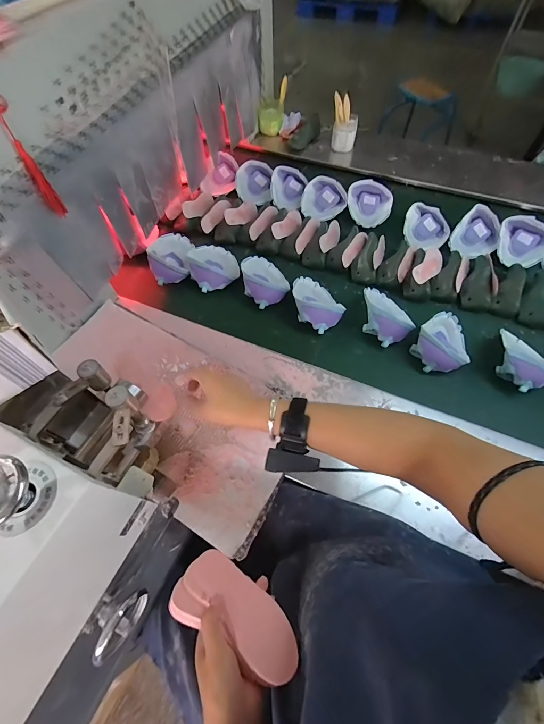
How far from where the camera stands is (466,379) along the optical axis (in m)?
0.747

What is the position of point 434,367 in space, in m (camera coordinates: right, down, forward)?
(0.367, 0.011, 0.726)

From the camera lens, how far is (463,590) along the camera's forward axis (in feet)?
0.804

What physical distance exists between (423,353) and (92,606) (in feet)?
2.473

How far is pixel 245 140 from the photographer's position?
1159 millimetres

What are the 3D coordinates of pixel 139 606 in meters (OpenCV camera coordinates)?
(-0.209, 0.385, 0.506)

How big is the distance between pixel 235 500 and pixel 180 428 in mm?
177

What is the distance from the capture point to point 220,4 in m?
0.841

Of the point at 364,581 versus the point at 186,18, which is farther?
the point at 186,18

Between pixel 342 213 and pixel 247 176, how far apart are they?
352 millimetres

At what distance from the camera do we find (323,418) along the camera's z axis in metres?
0.421

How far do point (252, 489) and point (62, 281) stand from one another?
574 millimetres

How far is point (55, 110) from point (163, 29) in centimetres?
34.5

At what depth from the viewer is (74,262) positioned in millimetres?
683

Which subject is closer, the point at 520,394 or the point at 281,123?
the point at 520,394

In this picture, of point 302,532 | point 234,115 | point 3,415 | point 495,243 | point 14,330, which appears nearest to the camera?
point 14,330

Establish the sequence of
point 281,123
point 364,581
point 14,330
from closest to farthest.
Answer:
point 364,581
point 14,330
point 281,123

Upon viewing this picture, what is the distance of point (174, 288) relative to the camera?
881 millimetres

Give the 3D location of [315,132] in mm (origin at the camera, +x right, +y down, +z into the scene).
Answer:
(164, -869, 1216)

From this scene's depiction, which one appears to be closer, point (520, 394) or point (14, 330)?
point (14, 330)

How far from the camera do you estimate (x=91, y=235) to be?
70.3cm

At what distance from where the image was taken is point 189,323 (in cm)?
77.9

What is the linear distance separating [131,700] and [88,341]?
110.2 cm
